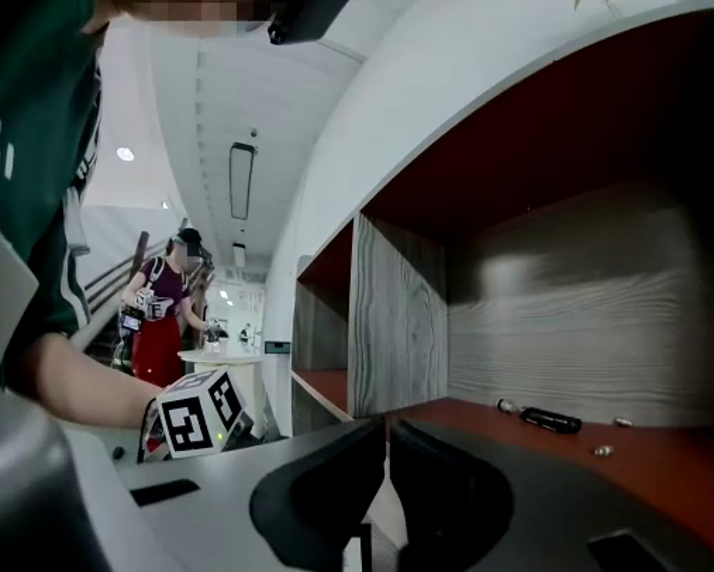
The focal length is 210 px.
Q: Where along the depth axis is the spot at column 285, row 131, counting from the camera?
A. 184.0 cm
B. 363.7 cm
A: A
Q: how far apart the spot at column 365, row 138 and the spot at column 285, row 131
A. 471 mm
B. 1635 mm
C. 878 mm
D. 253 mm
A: B
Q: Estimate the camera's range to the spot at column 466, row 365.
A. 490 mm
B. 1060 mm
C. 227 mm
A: C
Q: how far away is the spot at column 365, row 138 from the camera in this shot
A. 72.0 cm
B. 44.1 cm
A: A
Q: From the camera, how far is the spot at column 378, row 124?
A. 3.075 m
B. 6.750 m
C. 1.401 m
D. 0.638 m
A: D
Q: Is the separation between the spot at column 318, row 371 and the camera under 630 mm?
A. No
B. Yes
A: B
